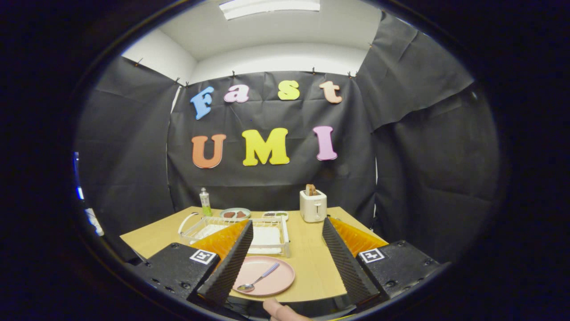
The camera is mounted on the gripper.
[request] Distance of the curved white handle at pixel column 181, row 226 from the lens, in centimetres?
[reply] about 38.6 centimetres
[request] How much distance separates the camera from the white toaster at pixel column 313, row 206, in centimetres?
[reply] about 71.9 centimetres
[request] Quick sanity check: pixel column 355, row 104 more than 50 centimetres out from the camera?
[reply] yes
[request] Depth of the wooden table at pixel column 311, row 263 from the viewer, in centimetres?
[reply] about 34.9 centimetres
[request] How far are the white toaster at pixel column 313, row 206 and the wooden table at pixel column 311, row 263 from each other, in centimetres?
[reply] about 39.0 centimetres
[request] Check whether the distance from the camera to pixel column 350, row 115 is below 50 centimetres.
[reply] no
